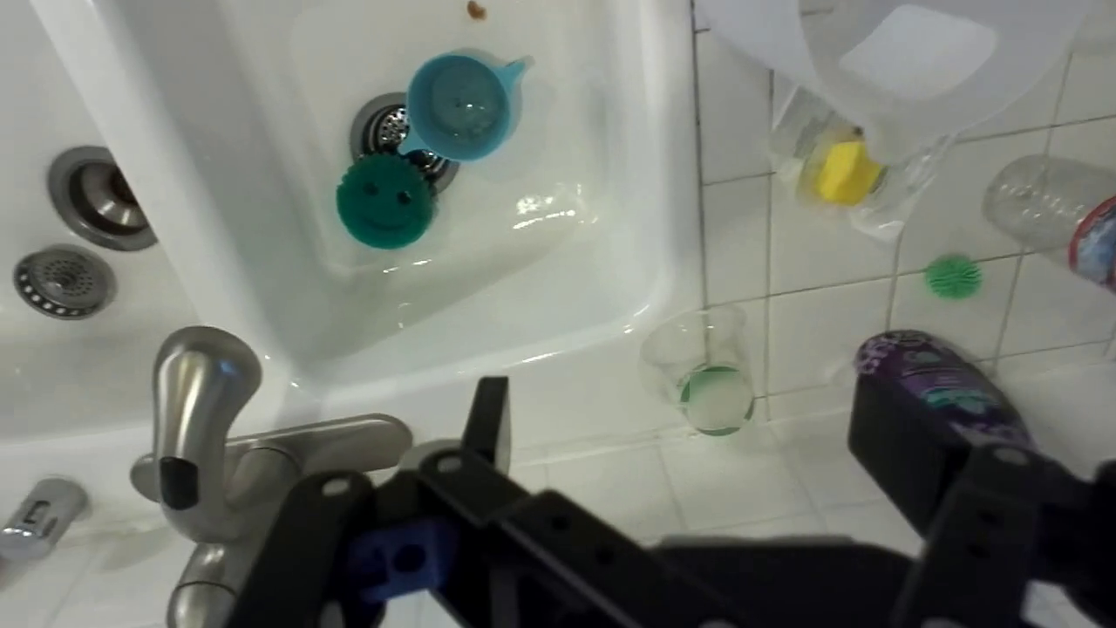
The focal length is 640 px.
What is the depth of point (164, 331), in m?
0.740
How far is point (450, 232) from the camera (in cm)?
72.3
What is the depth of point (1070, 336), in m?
0.610
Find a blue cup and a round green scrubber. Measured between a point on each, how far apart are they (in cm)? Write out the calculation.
Blue cup: pixel (463, 88), depth ≈ 63.0 cm
Round green scrubber: pixel (385, 199), depth ≈ 66.5 cm
Difference across the image ≈ 13.4 cm
Depth difference = 66.5 − 63.0 = 3.5 cm
Total distance = √(difference across the image² + depth difference²) = √(13.4² + 3.5²) = 13.8 cm
